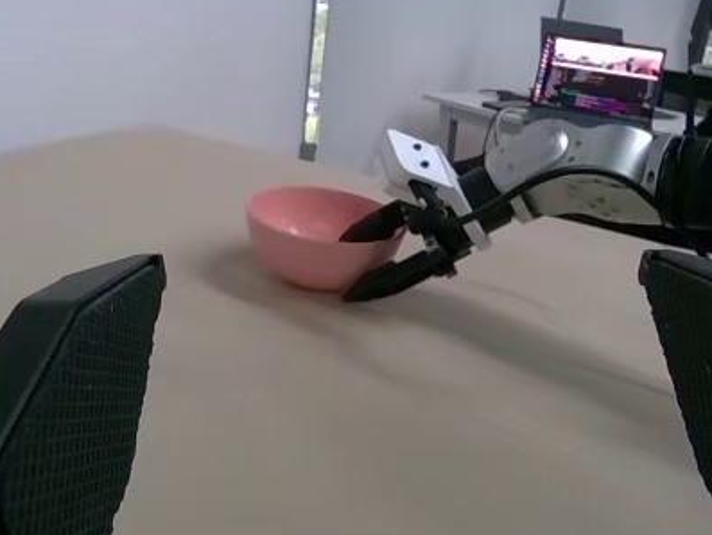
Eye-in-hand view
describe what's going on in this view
A robot arm reaches in from the right with its black gripper fingers at the edge of a pink bowl on a beige surface. Behind it there's a desk with an open laptop, plus pale walls with a narrow window gap. Dark, textured gripper fingers show at the left and right edges of the frame.
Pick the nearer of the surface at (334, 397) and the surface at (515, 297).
The surface at (334, 397) is nearer.
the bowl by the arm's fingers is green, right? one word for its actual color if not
Pink
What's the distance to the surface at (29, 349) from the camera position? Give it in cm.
It's 6.8 centimetres away.
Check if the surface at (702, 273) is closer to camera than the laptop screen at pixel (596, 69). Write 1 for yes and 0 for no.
1
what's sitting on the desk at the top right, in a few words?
an open laptop
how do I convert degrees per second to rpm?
Divide the degrees per second by 6 to get rpm.
